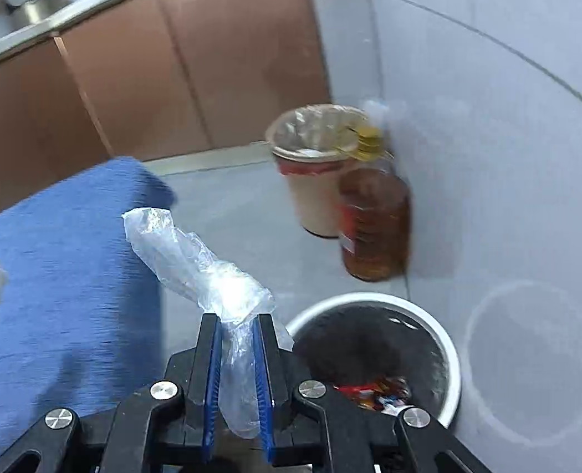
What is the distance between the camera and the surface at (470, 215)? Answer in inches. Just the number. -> 13.6
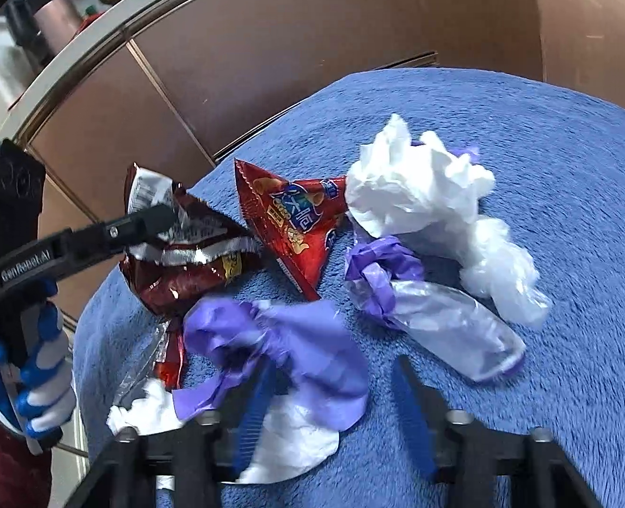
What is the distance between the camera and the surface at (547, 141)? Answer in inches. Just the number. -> 6.5
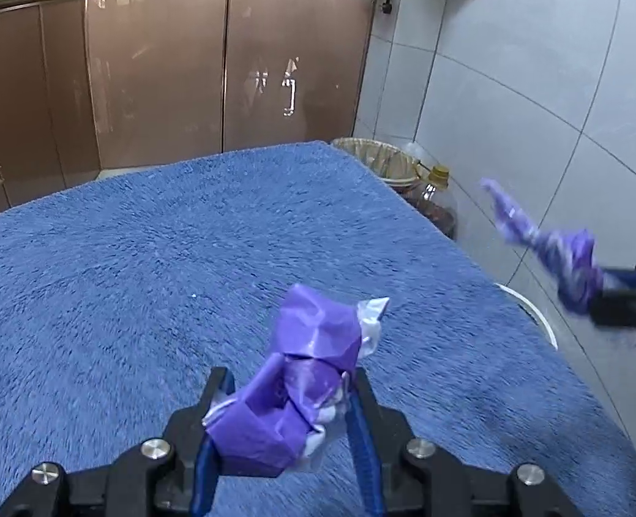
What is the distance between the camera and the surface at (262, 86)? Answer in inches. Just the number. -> 44.1
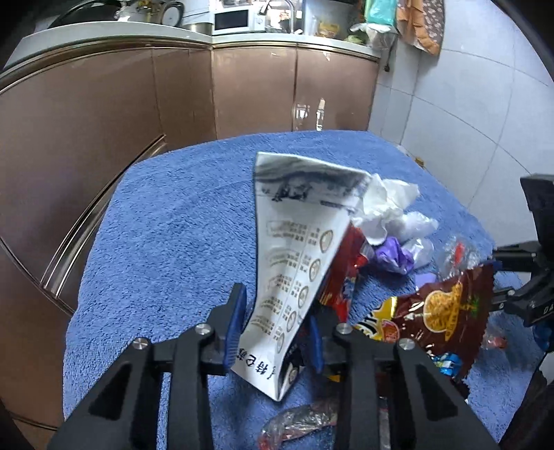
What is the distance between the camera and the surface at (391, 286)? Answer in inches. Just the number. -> 6.8
